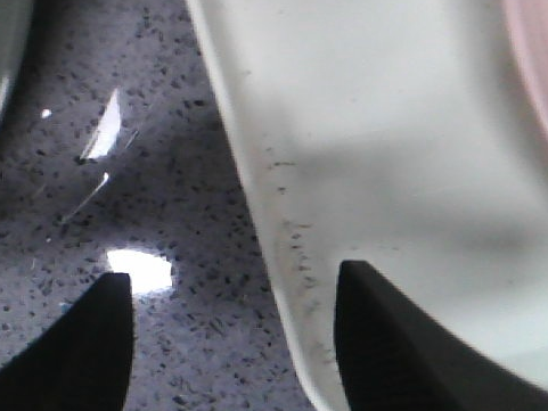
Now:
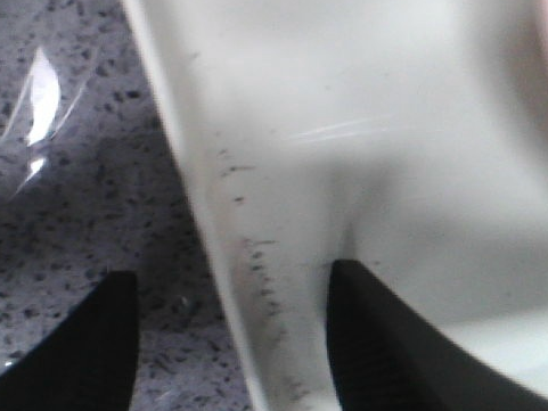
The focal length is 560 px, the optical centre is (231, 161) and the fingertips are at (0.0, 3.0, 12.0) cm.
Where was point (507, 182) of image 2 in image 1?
[498, 180]
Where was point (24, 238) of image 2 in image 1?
[110, 214]
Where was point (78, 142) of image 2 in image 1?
[155, 139]
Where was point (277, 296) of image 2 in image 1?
[312, 272]
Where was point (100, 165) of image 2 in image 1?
[172, 158]
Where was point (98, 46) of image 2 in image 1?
[173, 64]
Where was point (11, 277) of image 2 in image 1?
[98, 245]
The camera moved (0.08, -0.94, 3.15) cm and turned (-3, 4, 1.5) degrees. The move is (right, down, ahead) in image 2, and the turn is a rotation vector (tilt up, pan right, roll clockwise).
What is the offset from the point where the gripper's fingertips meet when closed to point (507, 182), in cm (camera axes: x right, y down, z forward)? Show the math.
Same point in image 1: (498, 180)
Lens distortion: small
Without the rotation = (498, 180) rotated by (3, -4, -1.5) degrees = (451, 144)
Disparity in x = 451 - 507 = -56 px
Pixels from centre = 451 - 231 = 220 px
Depth = (focal length * move right - pixels from centre * move ahead) / disparity = (560 * 0.08 - 220 * 3.15) / (-56) = (44.8 - 693) / (-56) = -648.2 / (-56) = 11.6 cm
Right of the camera = (x - centre x) * depth / focal length = (507 - 231) * 11.6 / 560 = 5.7 cm
Down from the camera = (y - centre y) * depth / focal length = (182 - 161) * 11.6 / 560 = 0.4 cm
Offset = (right, down, depth) - fingertips = (5.7, 0.4, 11.6) - (0.0, 3.0, 12.0) = (5.7, -2.6, -0.4) cm
Is that point where the fingertips would close? no
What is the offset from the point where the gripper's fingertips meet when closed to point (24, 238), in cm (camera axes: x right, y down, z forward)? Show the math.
Same point in image 1: (110, 214)
Lens distortion: small
Without the rotation = (110, 214) rotated by (3, -4, -1.5) degrees = (70, 189)
Disparity in y = 189 - 238 = -49 px
Pixels from centre = 189 - 161 = 28 px
Depth = (focal length * move down - pixels from centre * move ahead) / disparity = (560 * (-0.94) - 28 * 3.15) / (-49) = (-526.4 - 88.2) / (-49) = -614.6 / (-49) = 12.5 cm
Right of the camera = (x - centre x) * depth / focal length = (24 - 231) * 12.5 / 560 = -4.6 cm
Down from the camera = (y - centre y) * depth / focal length = (238 - 161) * 12.5 / 560 = 1.7 cm
Offset = (right, down, depth) - fingertips = (-4.6, 1.7, 12.5) - (0.0, 3.0, 12.0) = (-4.6, -1.3, 0.5) cm
Is that point where the fingertips would close? maybe
